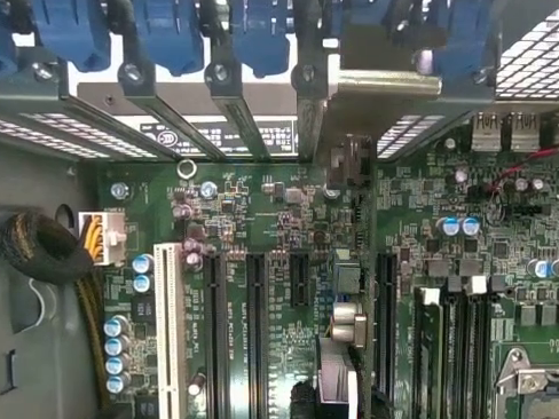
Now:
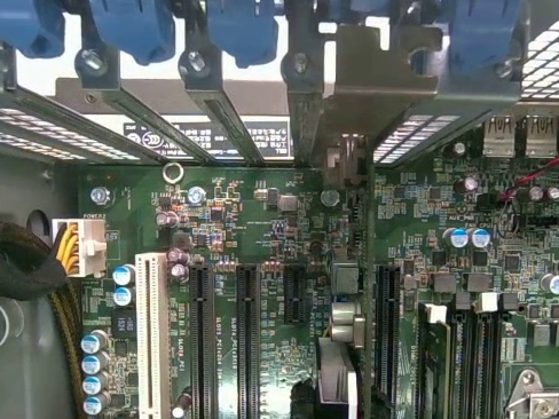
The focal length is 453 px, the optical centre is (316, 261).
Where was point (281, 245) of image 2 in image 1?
[286, 235]
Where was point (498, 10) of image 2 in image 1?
[471, 30]
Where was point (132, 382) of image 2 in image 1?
[150, 363]
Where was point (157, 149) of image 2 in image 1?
[172, 147]
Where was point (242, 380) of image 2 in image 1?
[252, 360]
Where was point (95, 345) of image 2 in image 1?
[117, 328]
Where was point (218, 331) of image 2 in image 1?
[229, 315]
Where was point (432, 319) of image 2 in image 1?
[426, 301]
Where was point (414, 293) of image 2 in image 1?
[410, 278]
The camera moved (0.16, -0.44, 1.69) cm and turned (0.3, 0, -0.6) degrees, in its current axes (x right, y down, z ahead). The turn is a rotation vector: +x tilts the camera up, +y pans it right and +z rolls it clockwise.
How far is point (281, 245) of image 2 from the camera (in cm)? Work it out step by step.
Match in image 1: (286, 235)
Lens distortion: small
Without the rotation = (286, 235) rotated by (-0.3, 0, 0.6) degrees = (286, 237)
Parallax in y = 237 − 245 = -8 px, too small to triangulate
Depth by eye ≈ 20.1 cm
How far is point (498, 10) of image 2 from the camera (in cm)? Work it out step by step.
Match in image 1: (471, 30)
Lens distortion: small
Without the rotation = (471, 30) rotated by (-0.3, 0, 0.6) degrees = (473, 35)
Parallax in x = 473 − 498 = -25 px
Pixels from centre = 473 − 316 = 157 px
Depth = (focal length × move right − pixels from centre × move ahead) / parallax = (453 × 0.16 − 157 × 1.69) / (-25) = (72.48 − 265.33) / (-25) = -192.85 / (-25) = 7.7 cm
